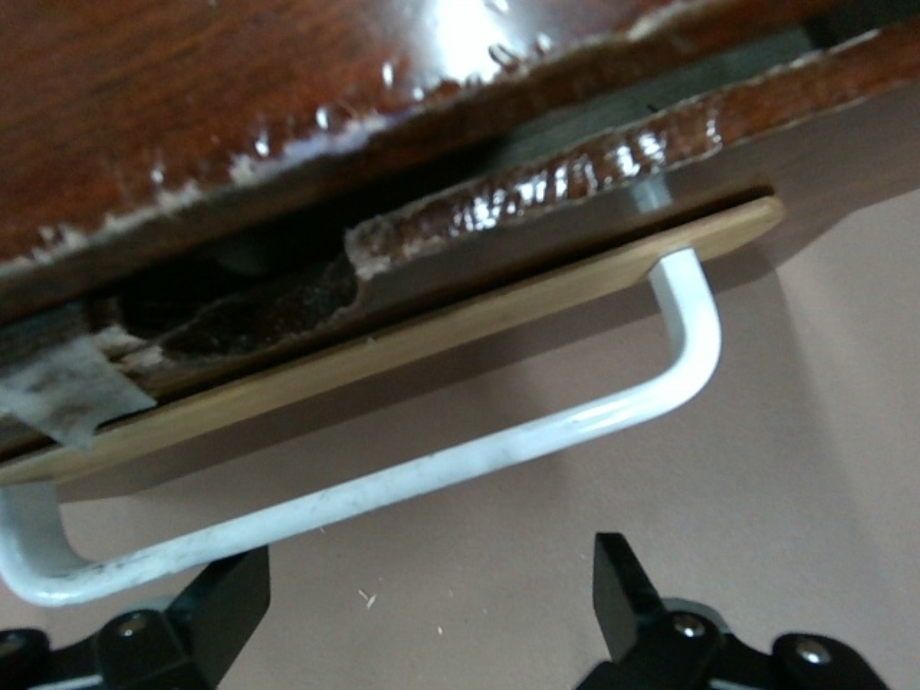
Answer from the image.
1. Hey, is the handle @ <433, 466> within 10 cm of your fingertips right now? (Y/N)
Y
